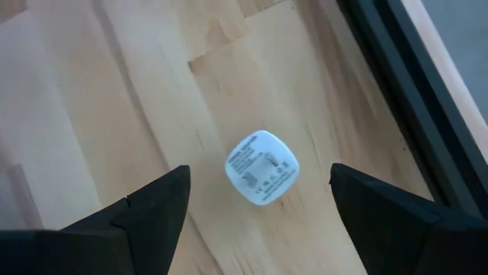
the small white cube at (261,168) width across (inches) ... 1.2
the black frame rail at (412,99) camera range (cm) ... 12.5
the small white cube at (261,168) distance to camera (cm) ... 11.3
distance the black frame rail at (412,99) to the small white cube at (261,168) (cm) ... 8.5
